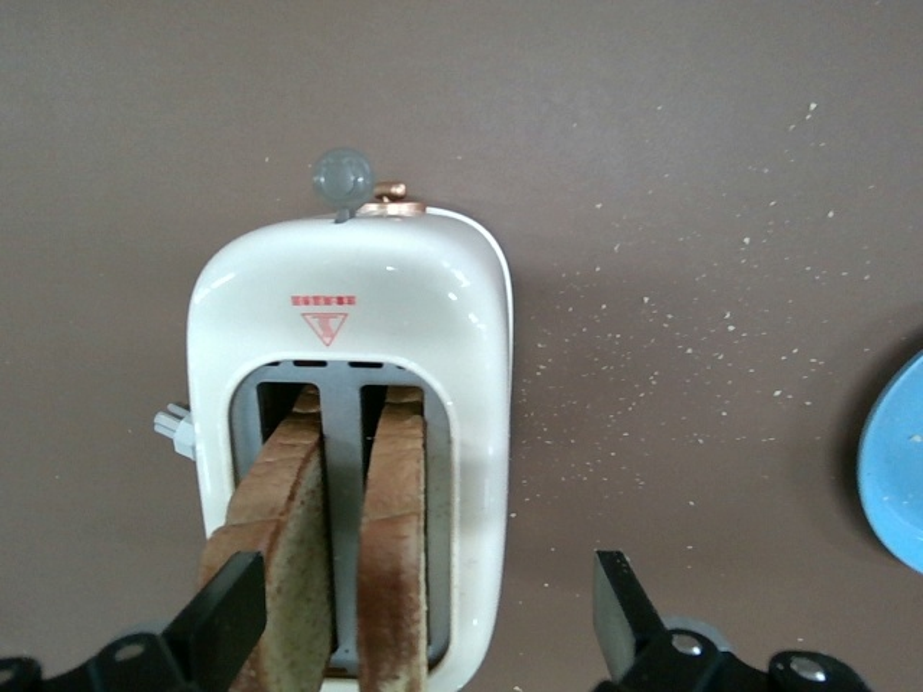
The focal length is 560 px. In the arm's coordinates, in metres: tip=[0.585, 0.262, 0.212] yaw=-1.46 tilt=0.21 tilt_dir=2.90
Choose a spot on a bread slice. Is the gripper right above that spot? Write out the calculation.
Bread slice: at (392, 541)
Spot straight below the gripper: (431, 563)
Offset right in the picture ≈ -0.011 m
Offset up in the picture ≈ 0.006 m
Picture right, in the arm's axes = (cos(yaw), sin(yaw)) = (cos(-1.46), sin(-1.46)) = (0.111, -0.994)
Picture up, in the arm's axes = (-sin(yaw), cos(yaw)) = (0.994, 0.111)
Move = offset right * picture right + offset up * picture up = -0.011 * (0.111, -0.994) + 0.006 * (0.994, 0.111) = (0.005, 0.012) m
Target = tip + move = (0.585, 0.262) + (0.005, 0.012) = (0.590, 0.274) m
Length of the move = sqrt(0.005^2 + 0.012^2) = 0.013 m
Lined up (within 0.02 m)? 0.013 < 0.02, so yes
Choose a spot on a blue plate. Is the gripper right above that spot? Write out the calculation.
Blue plate: at (891, 436)
Spot straight below the gripper: (431, 563)
Offset right in the picture ≈ 0.273 m
Offset up in the picture ≈ -0.053 m (measured in the arm's xy plane; from this camera angle, the point appears above the landing spot)
Picture right, in the arm's axes = (cos(yaw), sin(yaw)) = (cos(-1.46), sin(-1.46)) = (0.111, -0.994)
Picture up, in the arm's axes = (-sin(yaw), cos(yaw)) = (0.994, 0.111)
Move = offset right * picture right + offset up * picture up = 0.273 * (0.111, -0.994) + (-0.053) * (0.994, 0.111) = (-0.022, -0.277) m
Target = tip + move = (0.585, 0.262) + (-0.022, -0.277) = (0.563, -0.015) m
Length of the move = sqrt((-0.022)^2 + (-0.277)^2) = 0.278 m
Lined up (within 0.02 m)? 0.278 >= 0.02, so no
